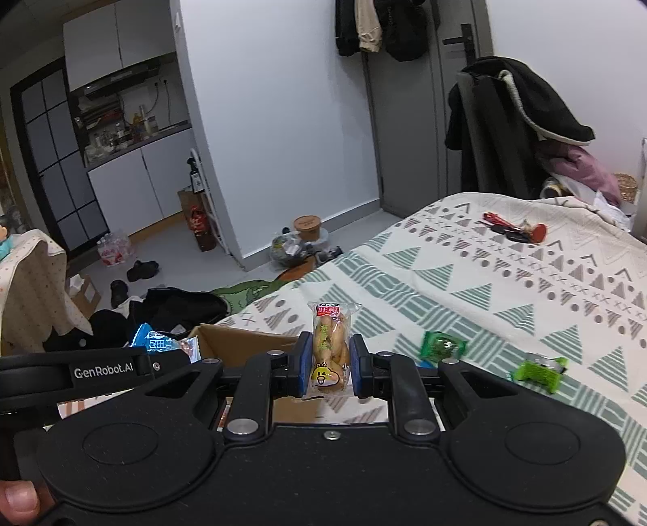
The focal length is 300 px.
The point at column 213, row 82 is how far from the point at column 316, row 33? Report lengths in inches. about 22.9 in
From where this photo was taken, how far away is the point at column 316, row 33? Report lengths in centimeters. about 118.3 cm
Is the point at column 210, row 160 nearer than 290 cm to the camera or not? yes
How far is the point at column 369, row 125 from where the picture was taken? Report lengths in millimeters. about 1607 mm
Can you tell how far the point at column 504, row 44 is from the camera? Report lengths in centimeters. about 77.5 cm
